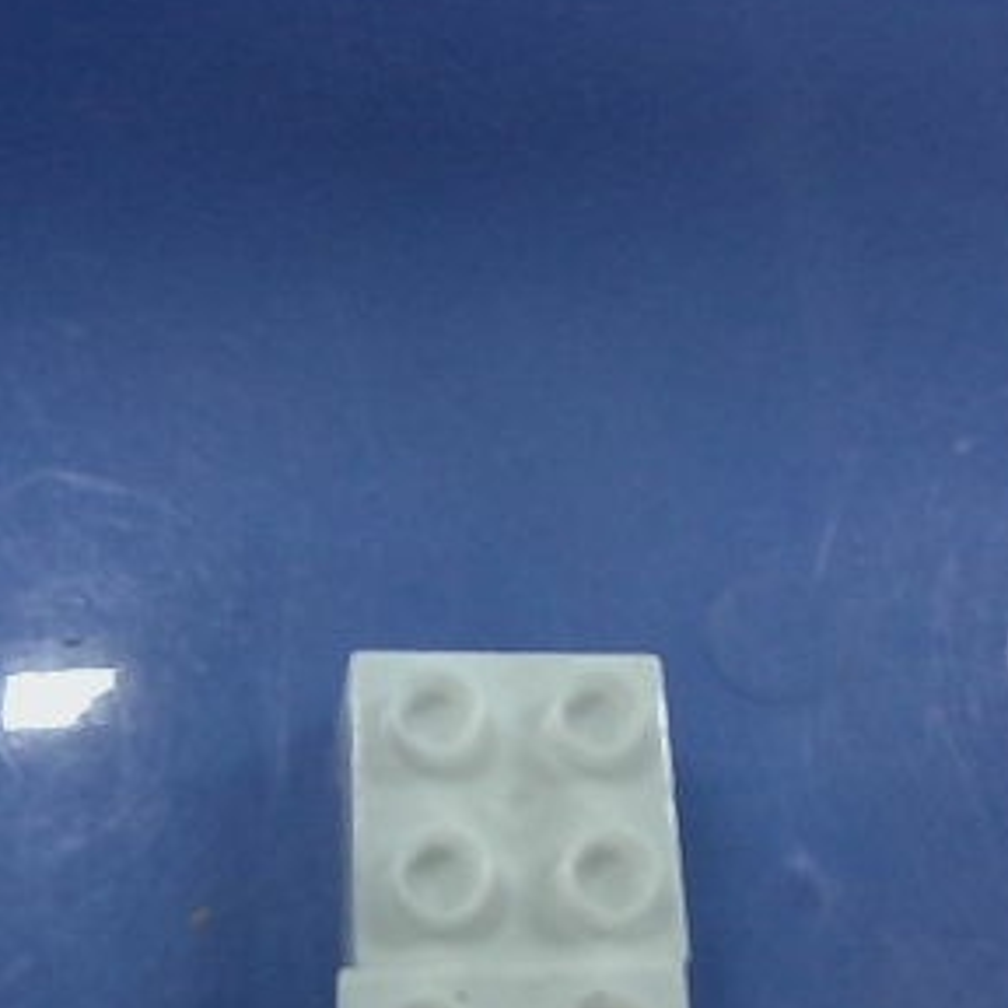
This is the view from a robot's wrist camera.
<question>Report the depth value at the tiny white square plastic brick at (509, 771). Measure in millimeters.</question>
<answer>159</answer>
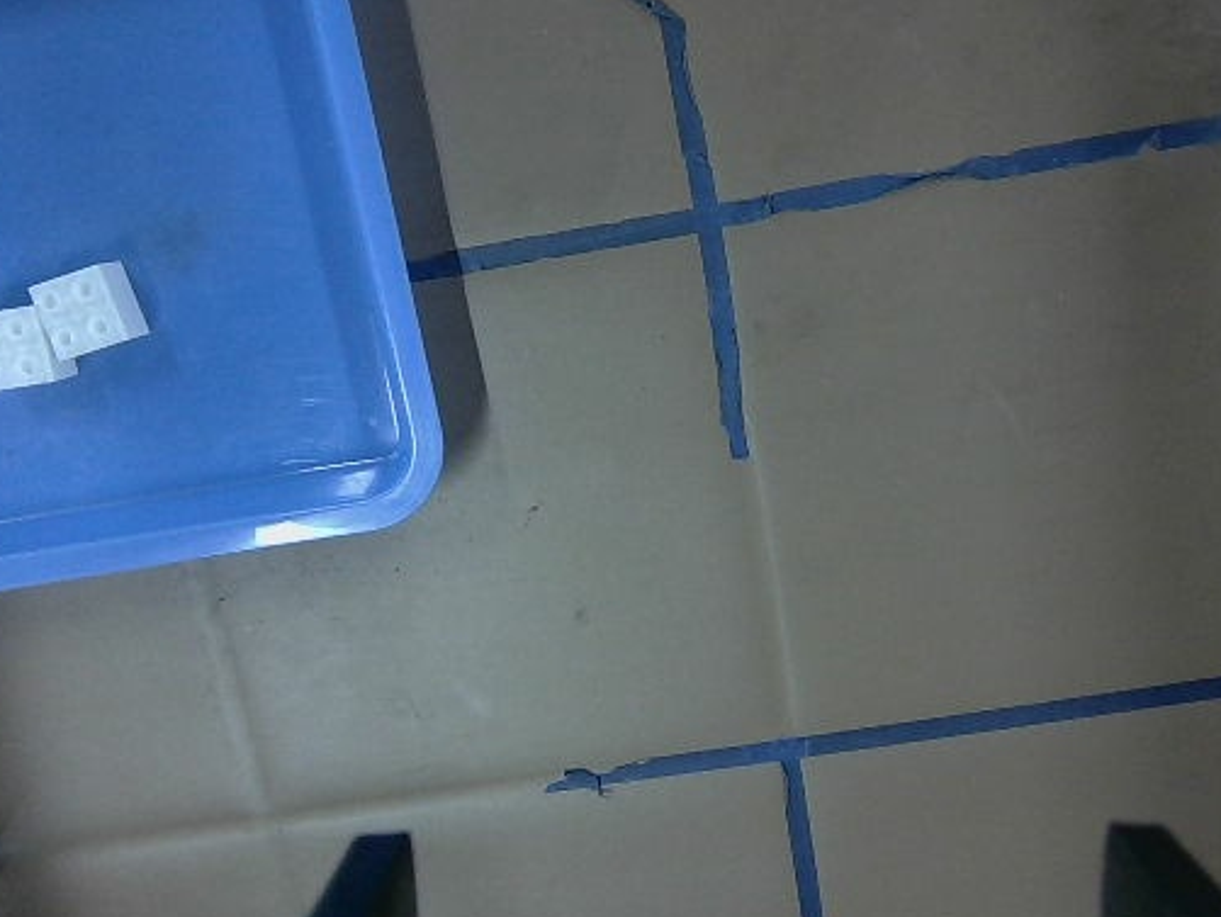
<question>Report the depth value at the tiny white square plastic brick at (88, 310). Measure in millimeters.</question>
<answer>455</answer>
